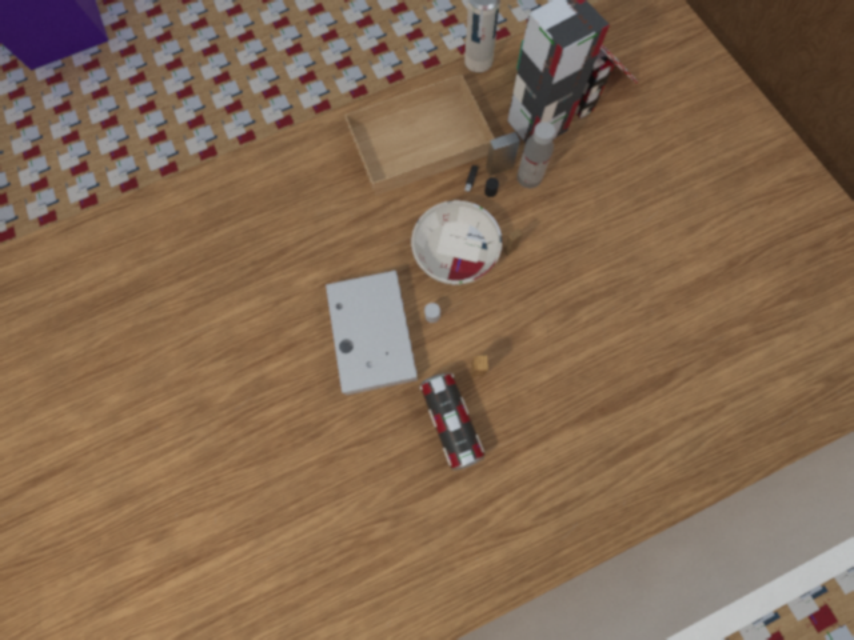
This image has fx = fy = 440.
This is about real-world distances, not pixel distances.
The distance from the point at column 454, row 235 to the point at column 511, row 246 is 104mm.
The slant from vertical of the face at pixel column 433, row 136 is 90°.
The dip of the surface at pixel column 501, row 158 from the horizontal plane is 90°.
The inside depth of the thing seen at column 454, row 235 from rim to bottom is 38mm.
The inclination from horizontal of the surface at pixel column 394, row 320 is 0°.
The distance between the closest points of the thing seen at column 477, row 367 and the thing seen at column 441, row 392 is 28mm.
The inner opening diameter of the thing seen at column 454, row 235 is 139mm.
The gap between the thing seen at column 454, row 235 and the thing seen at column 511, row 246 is 8mm.
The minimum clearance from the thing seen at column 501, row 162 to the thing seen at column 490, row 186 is 19mm.
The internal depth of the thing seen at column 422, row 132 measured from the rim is 35mm.
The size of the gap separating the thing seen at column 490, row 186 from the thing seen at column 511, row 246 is 95mm.
